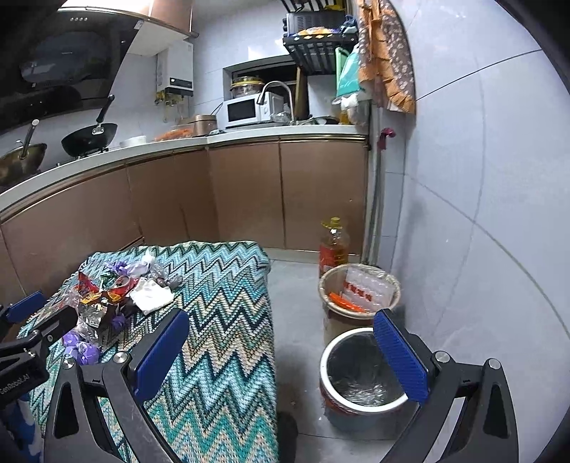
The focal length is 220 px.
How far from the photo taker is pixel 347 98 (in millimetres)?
683

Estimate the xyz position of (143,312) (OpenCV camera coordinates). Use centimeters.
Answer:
(-24.5, 11.5, 32.2)

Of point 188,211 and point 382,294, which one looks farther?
point 188,211

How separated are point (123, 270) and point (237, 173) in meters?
0.94

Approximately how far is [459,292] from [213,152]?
4.282 feet

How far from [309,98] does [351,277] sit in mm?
1345

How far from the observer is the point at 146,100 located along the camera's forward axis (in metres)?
1.11

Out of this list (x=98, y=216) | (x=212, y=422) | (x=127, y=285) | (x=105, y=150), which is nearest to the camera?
(x=212, y=422)

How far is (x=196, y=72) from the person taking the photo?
1.37 meters

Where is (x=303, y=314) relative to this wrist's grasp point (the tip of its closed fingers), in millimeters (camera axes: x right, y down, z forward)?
(98, 262, 827)

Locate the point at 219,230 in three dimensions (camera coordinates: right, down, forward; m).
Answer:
(-0.412, -0.118, 1.409)

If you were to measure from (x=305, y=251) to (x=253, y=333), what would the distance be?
102.8cm

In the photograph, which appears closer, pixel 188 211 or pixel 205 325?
pixel 205 325

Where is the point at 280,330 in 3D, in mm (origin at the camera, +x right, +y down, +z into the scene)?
(-6, 348, 878)

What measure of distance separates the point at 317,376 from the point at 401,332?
71.5 centimetres

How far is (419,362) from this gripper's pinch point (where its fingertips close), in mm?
84

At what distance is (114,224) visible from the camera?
646mm

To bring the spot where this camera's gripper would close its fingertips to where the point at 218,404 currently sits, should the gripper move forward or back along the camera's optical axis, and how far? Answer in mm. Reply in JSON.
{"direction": "forward", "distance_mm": 65}

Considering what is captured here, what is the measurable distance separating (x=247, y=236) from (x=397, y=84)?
1.17 m

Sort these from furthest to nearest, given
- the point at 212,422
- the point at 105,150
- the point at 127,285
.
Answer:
the point at 105,150, the point at 127,285, the point at 212,422

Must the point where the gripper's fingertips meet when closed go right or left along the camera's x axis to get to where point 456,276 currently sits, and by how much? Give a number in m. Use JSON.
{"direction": "right", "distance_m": 0.371}

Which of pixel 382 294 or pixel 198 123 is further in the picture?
pixel 198 123

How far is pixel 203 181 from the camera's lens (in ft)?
3.87

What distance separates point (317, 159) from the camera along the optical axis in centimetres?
103.6

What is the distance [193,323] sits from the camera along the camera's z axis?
318 mm

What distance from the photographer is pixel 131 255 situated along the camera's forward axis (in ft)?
1.76

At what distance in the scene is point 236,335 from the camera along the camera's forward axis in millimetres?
293
